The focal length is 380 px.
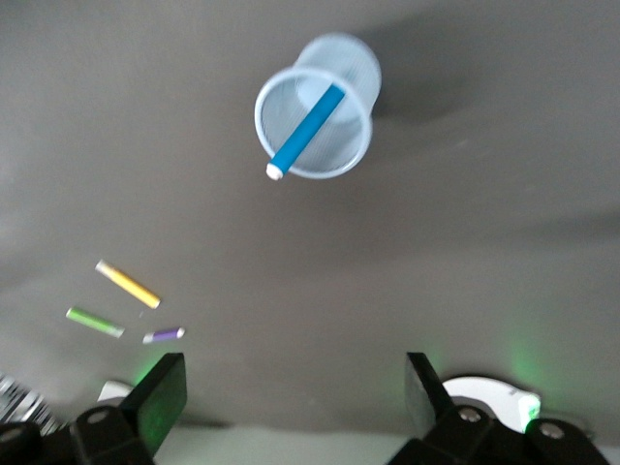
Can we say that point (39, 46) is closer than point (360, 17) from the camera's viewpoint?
No

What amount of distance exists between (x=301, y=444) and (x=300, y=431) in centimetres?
3.3

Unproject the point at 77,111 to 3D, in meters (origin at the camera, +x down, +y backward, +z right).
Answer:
(-0.150, -0.457, -0.289)

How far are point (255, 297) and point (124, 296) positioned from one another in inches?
12.19

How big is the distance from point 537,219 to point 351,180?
20.3 cm

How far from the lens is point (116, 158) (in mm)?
495

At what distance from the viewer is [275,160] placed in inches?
11.26

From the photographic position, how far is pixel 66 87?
437 millimetres

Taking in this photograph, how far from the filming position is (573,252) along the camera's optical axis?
1.359ft

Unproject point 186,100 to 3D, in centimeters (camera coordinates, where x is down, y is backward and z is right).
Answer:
(-14.6, -40.8, -13.8)

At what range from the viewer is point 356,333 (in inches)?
24.89

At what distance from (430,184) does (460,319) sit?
0.24m

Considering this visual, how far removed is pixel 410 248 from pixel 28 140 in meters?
0.54

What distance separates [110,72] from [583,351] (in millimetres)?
700

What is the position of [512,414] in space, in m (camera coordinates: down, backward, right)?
(0.280, -0.576, 0.311)

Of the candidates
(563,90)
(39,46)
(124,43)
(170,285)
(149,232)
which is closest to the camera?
(563,90)

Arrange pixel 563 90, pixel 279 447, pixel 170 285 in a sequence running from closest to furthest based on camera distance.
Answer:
pixel 563 90 → pixel 170 285 → pixel 279 447

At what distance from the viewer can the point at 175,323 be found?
2.540 feet

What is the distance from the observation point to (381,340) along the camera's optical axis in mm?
626

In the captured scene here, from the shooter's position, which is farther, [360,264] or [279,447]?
[279,447]

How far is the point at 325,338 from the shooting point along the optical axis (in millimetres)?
669

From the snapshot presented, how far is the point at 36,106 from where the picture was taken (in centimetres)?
46.8

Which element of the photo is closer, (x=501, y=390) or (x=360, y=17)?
(x=360, y=17)
